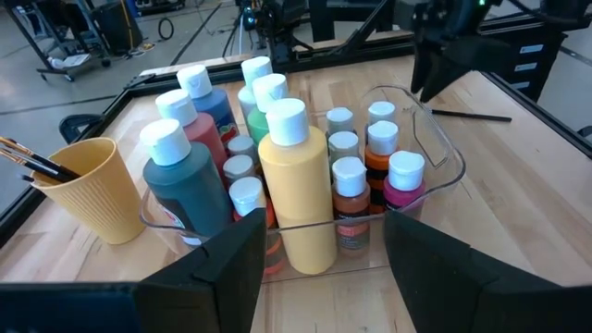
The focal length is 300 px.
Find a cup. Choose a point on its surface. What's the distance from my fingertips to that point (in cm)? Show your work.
Where the fingertips would meet: pixel (326, 221), depth ≈ 11.0 cm
Cup: pixel (99, 197), depth ≈ 30.3 cm
Ahead = object depth - fingertip depth = 30.3 - 11.0 = 19.3 cm
Right of the fingertips ≈ -21.3 cm
Down from the fingertips ≈ 1.0 cm
Straight-line distance = √(ahead² + right² + down²) = √(19.3² + (-21.3)² + 1.0²) = 28.8 cm
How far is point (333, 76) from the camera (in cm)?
62.4
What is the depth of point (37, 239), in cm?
37.7
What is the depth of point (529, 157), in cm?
36.2
